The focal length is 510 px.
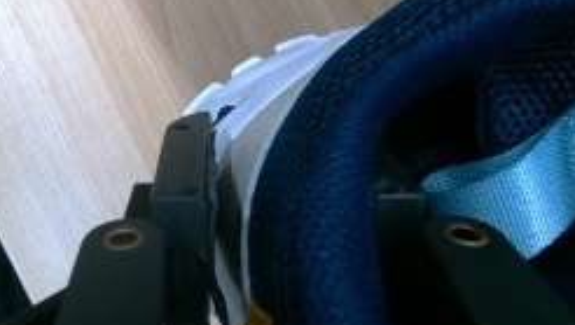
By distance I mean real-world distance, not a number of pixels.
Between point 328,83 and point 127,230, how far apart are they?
37 millimetres

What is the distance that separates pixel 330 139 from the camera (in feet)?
0.24

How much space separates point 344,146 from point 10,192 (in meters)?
0.23

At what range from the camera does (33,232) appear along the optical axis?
24.8 cm

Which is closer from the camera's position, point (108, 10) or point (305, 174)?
point (305, 174)

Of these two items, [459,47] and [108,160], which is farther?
[108,160]

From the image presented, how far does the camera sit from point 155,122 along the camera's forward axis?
0.859ft

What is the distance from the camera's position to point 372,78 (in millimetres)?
76

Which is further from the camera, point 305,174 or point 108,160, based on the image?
point 108,160

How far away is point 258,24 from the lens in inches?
10.82

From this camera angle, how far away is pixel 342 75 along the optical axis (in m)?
0.08

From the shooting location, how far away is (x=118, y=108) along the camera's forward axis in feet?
0.84

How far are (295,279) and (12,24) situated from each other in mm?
240

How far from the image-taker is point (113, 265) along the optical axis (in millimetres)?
64

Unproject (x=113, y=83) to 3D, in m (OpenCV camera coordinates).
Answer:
(-0.091, -0.042, 0.256)

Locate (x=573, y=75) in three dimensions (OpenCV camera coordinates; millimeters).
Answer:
(47, -15, 90)

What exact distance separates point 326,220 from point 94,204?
0.699 feet

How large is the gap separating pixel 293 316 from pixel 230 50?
22.1cm

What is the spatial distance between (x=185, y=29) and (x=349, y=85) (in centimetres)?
20.8

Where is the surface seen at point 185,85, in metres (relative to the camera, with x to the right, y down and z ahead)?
(-0.054, -0.041, 0.265)

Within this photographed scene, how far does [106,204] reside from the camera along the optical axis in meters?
0.26
